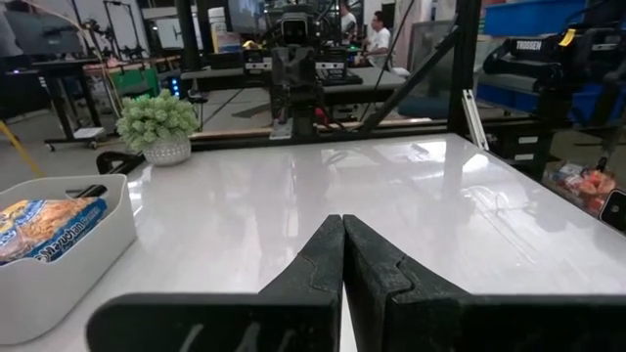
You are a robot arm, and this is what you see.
(1) does the spot at x=499, y=226 sit further than 20 cm away from the lens
Yes or no?
Solution: Yes.
(2) How far does the camera sit from the spot at x=406, y=57 (cm)?
Solution: That's 306.1 cm.
(3) What distance is there between the spot at x=461, y=223 and the spot at x=499, y=226 (cm)?
Solution: Around 4.4 cm, point to point.
(4) Which one's nearer, the spot at x=147, y=73 or the spot at x=76, y=41?
Solution: the spot at x=76, y=41
(5) How far does the camera sit from the spot at x=551, y=116 (cm)?
Solution: It's about 75.5 cm away.
